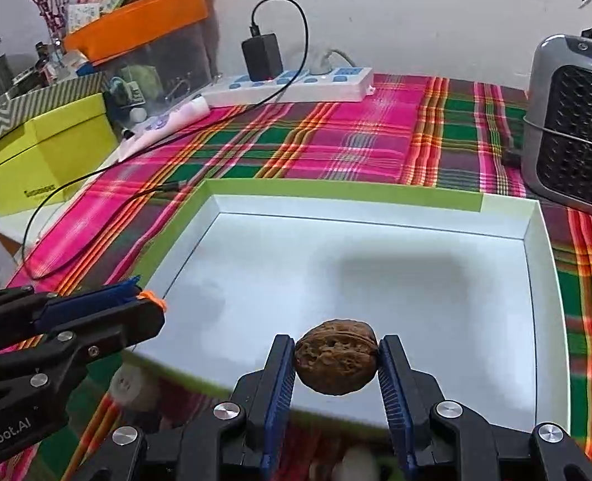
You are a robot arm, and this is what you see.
how about the white power strip at (291, 90), is it farther than 17 centimeters from the camera
(yes/no) Yes.
Give me the range from the camera to the black charger at (262, 54). Its depth is about 42.7 centimeters.
Depth-wise, the spot at (549, 5) or the spot at (339, 264): which comes first? Looks like the spot at (339, 264).
